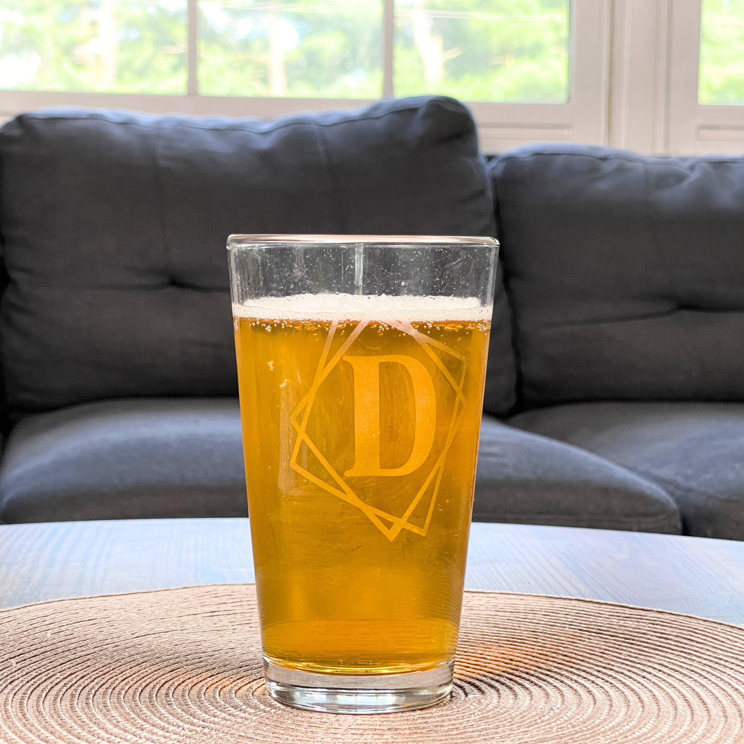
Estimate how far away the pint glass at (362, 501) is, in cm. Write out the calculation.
Edges: (362, 234), (362, 712)
Real size: about 19.1 cm
Size in pixels = 712 - 234 = 478 px
Focal length: about 960 px
Distance = focal length * real size / size in pixels = 960 * 19.1 / 478 = 38.4 cm
